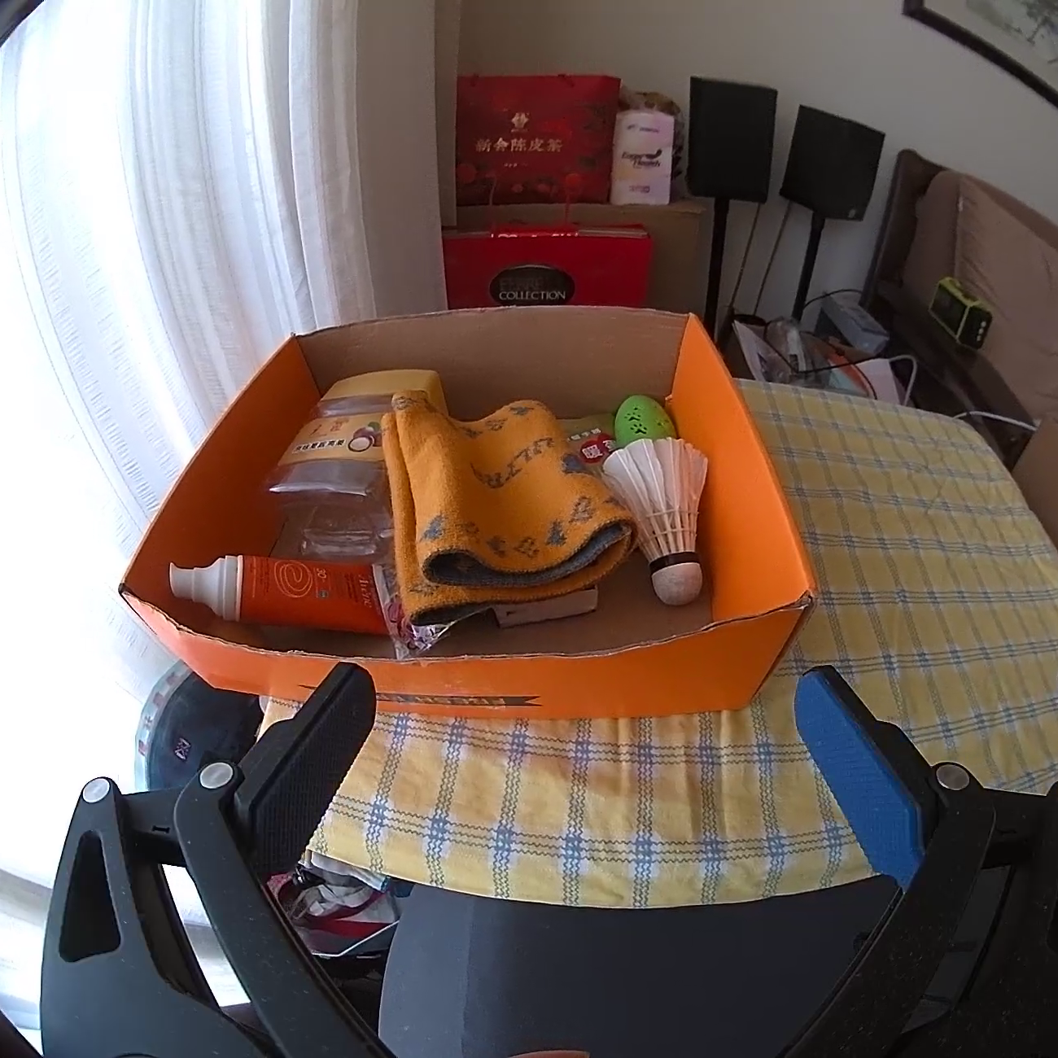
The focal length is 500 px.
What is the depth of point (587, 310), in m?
0.324
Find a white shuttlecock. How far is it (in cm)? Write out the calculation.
Position in the image: (657, 479)
Endpoints: (643, 439), (702, 575)
Size in pixels = sqrt((702 - 643)^2 + (575 - 439)^2) = 148 px
Real size: about 7.8 cm
Distance from the camera = focal length * real size / size in pixels = 500 * 7.8 / 148 = 26.4 cm
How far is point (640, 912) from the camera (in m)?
0.175
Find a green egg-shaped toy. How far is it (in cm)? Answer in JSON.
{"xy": [639, 417], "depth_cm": 33.5}
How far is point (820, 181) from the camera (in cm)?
72.6
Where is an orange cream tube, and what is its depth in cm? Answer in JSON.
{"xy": [295, 592], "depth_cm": 21.8}
